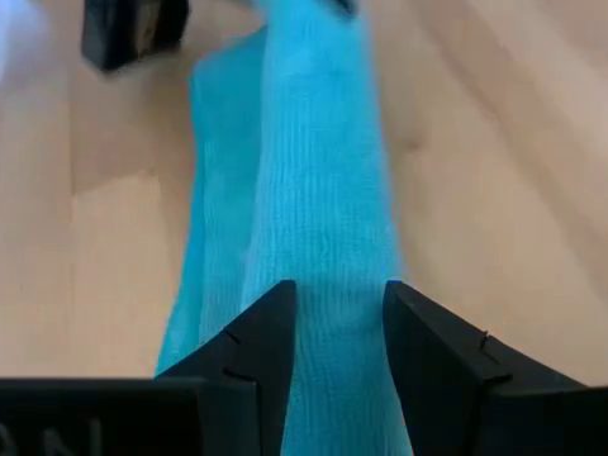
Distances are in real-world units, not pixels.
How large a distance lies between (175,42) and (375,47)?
0.111 meters

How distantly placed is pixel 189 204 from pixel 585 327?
0.518ft

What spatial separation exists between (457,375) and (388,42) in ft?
0.578

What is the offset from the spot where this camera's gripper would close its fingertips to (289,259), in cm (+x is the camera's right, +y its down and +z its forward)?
(-1.4, -1.1, 0.9)

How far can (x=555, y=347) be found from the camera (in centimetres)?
12.7

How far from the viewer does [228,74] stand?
0.198 m

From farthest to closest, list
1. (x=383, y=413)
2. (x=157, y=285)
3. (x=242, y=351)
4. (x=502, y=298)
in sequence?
(x=157, y=285) > (x=502, y=298) > (x=383, y=413) > (x=242, y=351)

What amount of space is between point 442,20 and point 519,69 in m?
0.046

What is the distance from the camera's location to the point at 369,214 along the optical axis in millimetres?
128

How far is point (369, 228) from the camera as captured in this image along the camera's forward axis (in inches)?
4.94

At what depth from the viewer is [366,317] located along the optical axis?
0.367 ft

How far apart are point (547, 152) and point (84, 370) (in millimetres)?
201

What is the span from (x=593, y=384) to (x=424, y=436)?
0.244ft

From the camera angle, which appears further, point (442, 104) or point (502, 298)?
point (442, 104)

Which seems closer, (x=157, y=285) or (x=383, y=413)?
(x=383, y=413)

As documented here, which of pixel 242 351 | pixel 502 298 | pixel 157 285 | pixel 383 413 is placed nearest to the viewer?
pixel 242 351

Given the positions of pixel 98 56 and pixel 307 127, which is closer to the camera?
pixel 307 127

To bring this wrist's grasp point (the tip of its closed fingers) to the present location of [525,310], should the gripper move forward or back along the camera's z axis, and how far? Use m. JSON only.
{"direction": "forward", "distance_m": 0.024}

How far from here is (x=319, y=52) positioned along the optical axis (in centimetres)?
15.2

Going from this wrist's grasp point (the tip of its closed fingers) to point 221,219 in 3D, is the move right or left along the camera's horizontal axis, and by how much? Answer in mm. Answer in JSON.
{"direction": "left", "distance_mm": 45}

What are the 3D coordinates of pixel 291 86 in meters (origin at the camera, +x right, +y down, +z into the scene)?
(-0.004, -0.050, 0.146)

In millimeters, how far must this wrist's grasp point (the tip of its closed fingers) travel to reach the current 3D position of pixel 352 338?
10

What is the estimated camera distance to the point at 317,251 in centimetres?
11.9

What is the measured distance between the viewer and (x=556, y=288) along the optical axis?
13.4 centimetres

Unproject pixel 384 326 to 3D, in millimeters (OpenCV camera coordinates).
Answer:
(22, 26, 110)

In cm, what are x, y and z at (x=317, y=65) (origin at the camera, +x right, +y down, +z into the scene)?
(0.5, -5.9, 14.9)

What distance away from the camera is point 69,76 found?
0.250 m
